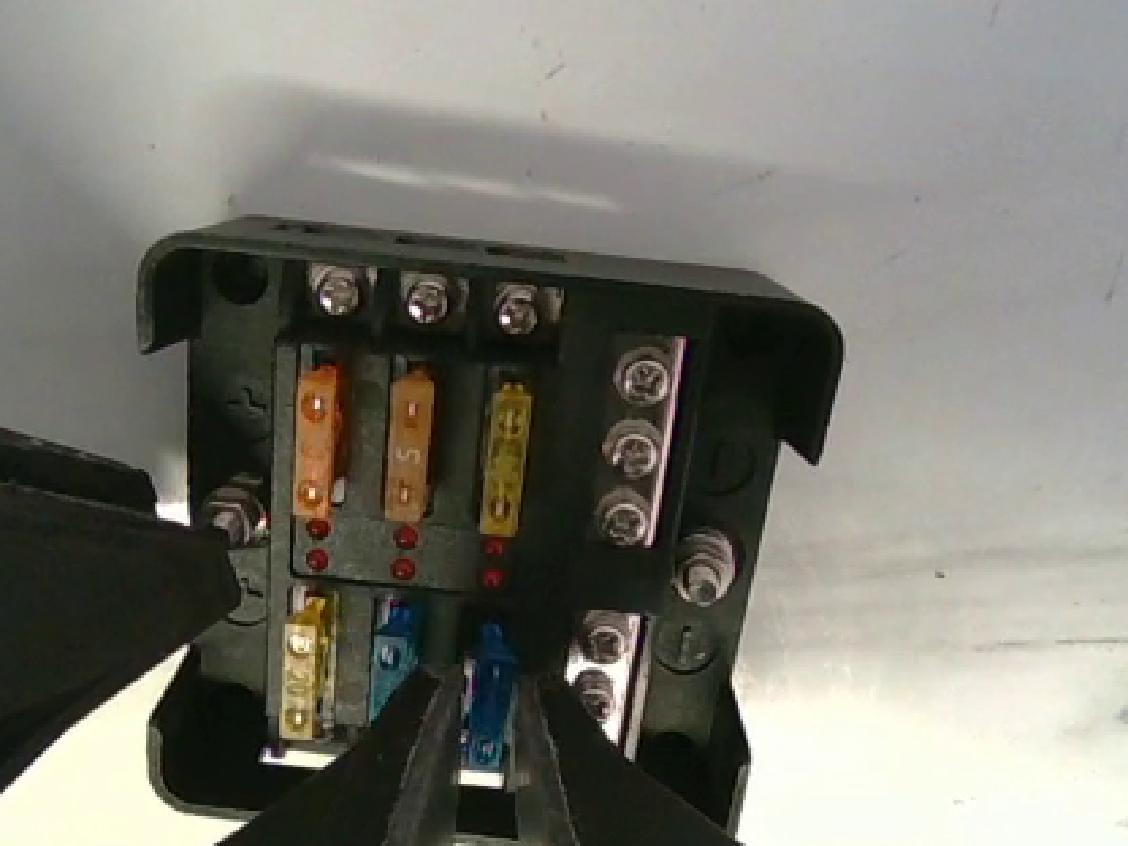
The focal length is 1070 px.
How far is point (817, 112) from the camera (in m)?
0.153
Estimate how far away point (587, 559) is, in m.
0.152
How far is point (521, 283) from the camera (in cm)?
13.5
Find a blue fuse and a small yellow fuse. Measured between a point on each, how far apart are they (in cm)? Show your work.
Blue fuse: at (494, 665), depth ≈ 15.5 cm
Small yellow fuse: at (508, 413), depth ≈ 14.2 cm
Gap in the image plane ≈ 3.5 cm
Depth gap = 15.5 - 14.2 = 1.3 cm
Straight-line distance = √(gap in the image plane² + depth gap²) = √(3.5² + 1.3²) = 3.7 cm
